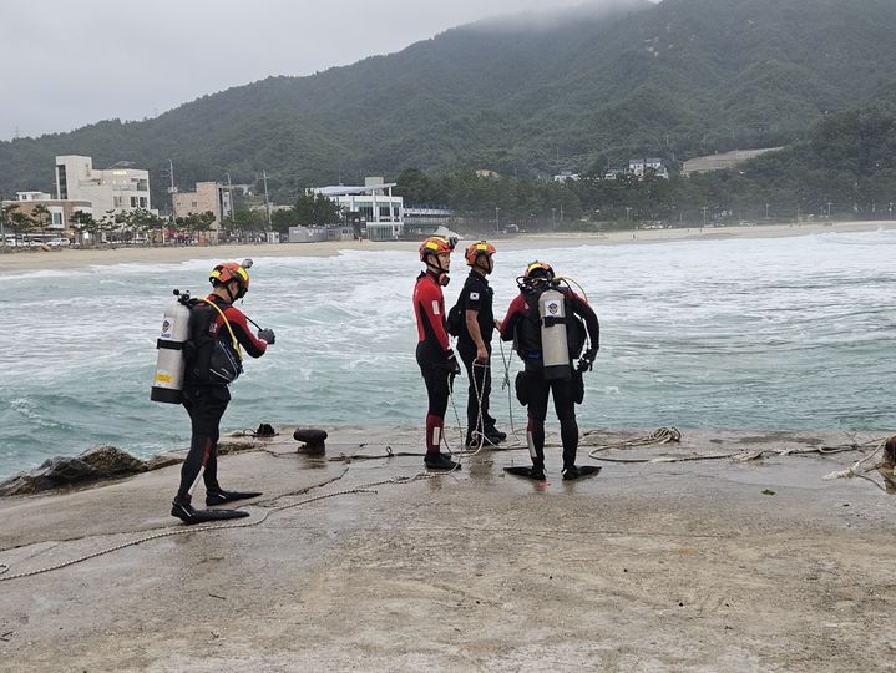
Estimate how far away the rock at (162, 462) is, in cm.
846.5
